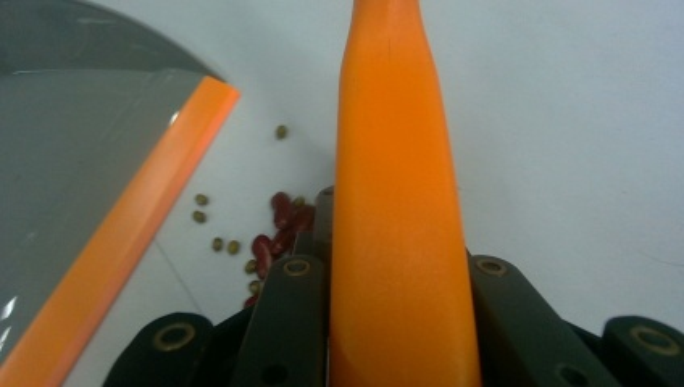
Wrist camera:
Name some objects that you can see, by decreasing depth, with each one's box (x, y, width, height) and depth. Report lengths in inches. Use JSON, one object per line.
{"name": "red kidney bean", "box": [271, 192, 21, 37], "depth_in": 5.4}
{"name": "red kidney bean", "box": [289, 205, 26, 27], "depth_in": 5.3}
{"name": "red kidney bean", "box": [269, 227, 28, 29], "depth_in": 5.1}
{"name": "red kidney bean", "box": [252, 234, 21, 45], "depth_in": 5.1}

